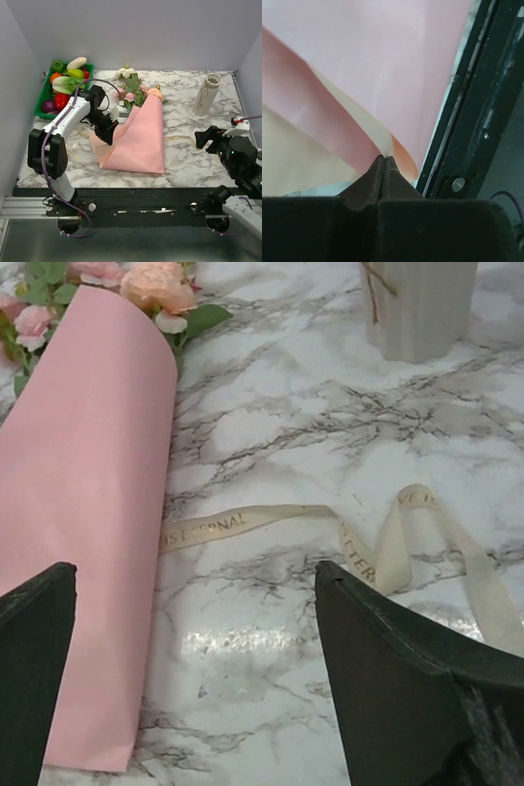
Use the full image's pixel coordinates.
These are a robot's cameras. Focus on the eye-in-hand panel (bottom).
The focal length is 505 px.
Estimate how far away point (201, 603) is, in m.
0.407
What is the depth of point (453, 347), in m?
0.416
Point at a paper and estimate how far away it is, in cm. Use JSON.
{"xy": [70, 518], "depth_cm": 38.3}
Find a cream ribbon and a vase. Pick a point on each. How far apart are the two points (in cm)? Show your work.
Cream ribbon: at (403, 544), depth ≈ 35.9 cm
Vase: at (422, 273), depth ≈ 33.7 cm
Difference in the image plane ≈ 18.4 cm
Depth difference = 35.9 - 33.7 = 2.2 cm
Straight-line distance = √(difference in the image plane² + depth difference²) = √(18.4² + 2.2²) = 18.5 cm
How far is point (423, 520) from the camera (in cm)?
37.0
